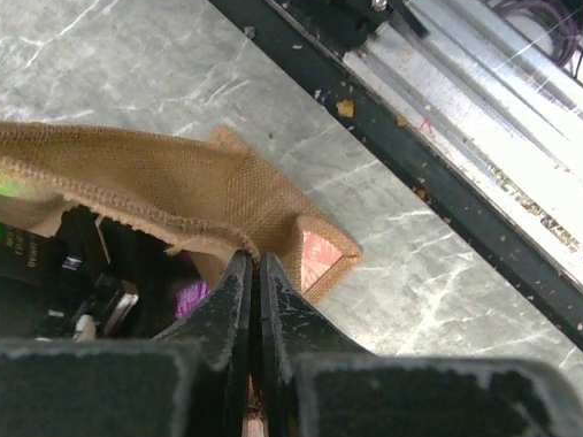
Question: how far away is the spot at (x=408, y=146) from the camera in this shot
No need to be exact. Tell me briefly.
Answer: Measured from the camera, the spot at (x=408, y=146) is 35 centimetres away.

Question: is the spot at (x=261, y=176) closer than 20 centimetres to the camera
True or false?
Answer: false

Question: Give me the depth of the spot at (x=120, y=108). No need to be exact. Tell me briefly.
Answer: Looking through the camera, the spot at (x=120, y=108) is about 38 centimetres away.

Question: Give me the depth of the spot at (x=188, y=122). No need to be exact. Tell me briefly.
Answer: The depth of the spot at (x=188, y=122) is 37 centimetres.

